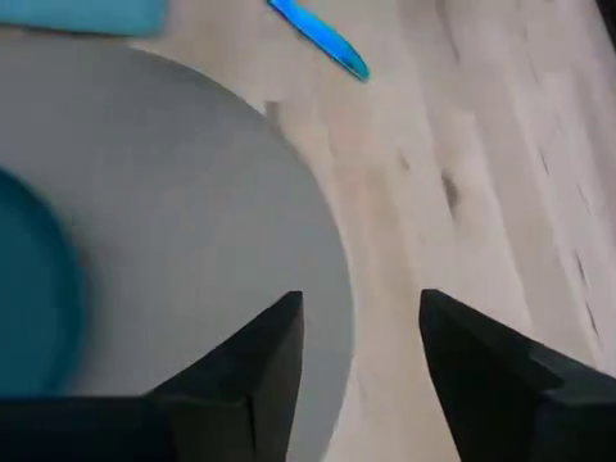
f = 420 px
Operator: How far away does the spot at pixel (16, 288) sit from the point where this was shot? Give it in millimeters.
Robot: Looks like 243 mm.
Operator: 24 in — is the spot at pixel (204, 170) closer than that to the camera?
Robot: yes
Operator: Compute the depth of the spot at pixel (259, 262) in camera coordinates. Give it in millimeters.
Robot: I'd estimate 284 mm.
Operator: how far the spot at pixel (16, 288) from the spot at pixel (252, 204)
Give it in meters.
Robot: About 0.149 m apart.
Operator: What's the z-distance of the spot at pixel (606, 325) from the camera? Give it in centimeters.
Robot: Looks like 32.1 cm.
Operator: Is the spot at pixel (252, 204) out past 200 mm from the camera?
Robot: yes
